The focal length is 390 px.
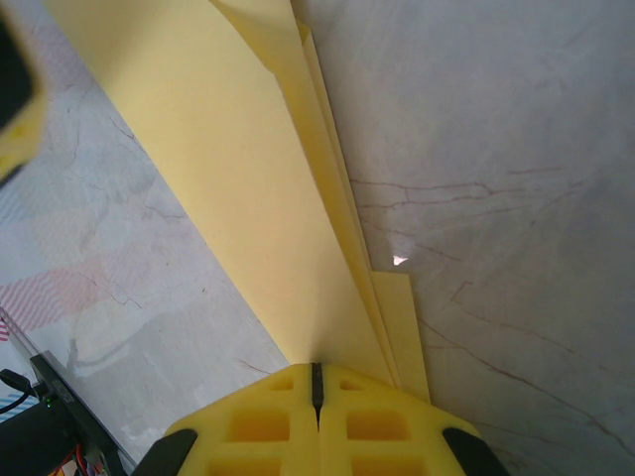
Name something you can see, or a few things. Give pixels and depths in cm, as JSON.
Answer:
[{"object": "folded yellow paper", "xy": [257, 178], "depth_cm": 8.4}, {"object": "pale table", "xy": [516, 198], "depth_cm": 5.3}]

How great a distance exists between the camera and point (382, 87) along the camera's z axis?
0.199ft

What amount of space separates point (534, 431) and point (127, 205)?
13.6 cm

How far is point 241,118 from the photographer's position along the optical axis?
0.081 metres

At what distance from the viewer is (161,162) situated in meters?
0.110

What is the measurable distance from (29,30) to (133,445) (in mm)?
248

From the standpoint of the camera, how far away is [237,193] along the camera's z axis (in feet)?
0.296

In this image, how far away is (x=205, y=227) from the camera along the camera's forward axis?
10.6 centimetres

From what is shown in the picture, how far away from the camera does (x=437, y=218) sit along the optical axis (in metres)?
0.062

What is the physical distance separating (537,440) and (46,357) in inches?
18.76

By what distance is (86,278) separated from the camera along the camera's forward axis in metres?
0.206

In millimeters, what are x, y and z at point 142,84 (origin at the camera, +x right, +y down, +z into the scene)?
(-46, -42, 105)

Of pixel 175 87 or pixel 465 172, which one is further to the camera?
pixel 175 87

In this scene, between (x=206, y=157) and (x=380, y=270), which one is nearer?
(x=380, y=270)

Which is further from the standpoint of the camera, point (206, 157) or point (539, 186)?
point (206, 157)

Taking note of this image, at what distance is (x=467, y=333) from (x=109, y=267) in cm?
16.2

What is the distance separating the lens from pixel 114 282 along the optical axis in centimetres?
17.7

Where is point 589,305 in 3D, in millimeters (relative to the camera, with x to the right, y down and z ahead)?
(37, 9, 51)
